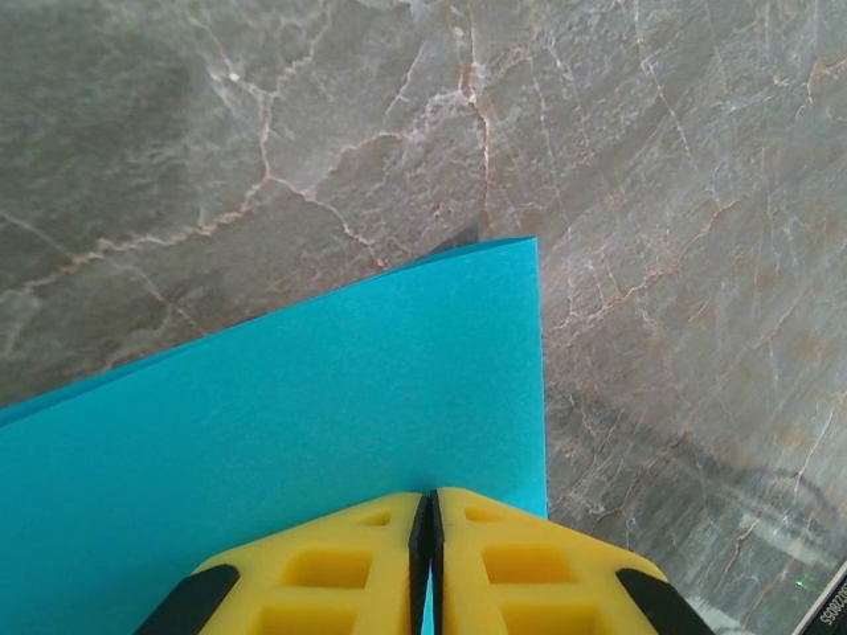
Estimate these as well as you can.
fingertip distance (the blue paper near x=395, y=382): 1.2 inches
